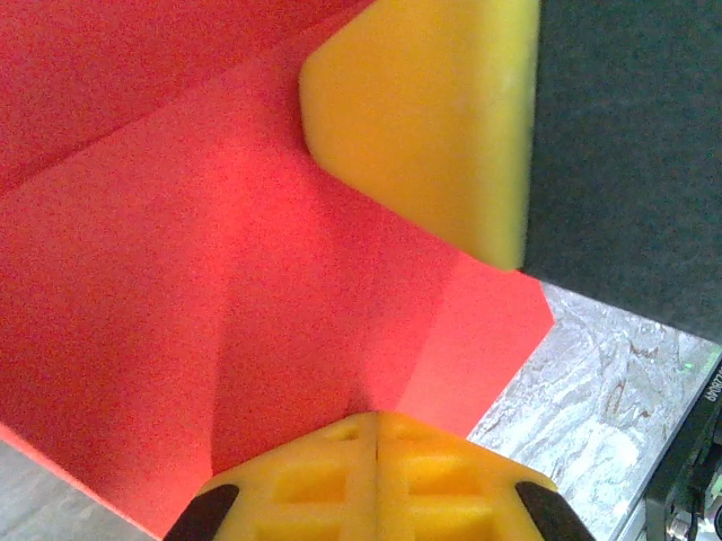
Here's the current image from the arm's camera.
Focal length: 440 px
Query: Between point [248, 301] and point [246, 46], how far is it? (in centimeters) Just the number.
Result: 3.7
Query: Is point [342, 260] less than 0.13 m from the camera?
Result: yes
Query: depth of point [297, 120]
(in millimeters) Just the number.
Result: 69
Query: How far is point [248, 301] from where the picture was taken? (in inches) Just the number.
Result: 2.7
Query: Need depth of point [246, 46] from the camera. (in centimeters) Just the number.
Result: 6.2
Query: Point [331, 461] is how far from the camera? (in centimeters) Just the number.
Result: 7.0
